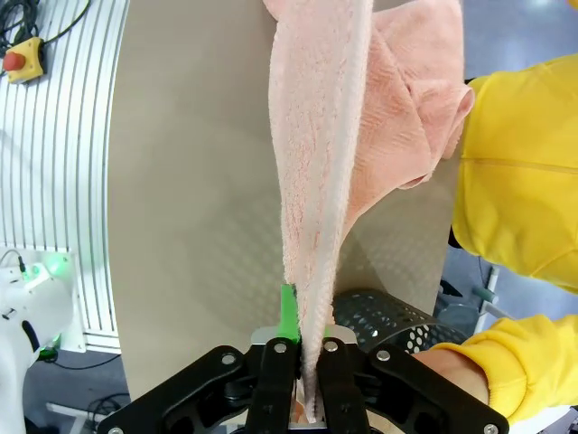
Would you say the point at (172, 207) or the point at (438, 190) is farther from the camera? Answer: point at (438, 190)
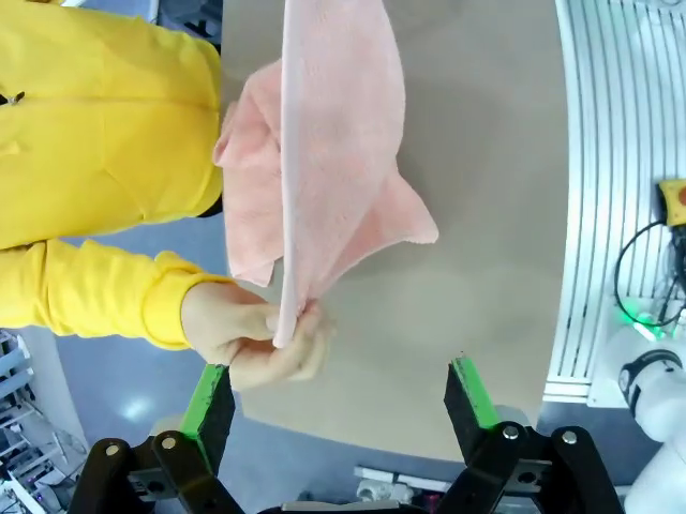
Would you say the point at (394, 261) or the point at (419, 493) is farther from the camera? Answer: point at (419, 493)
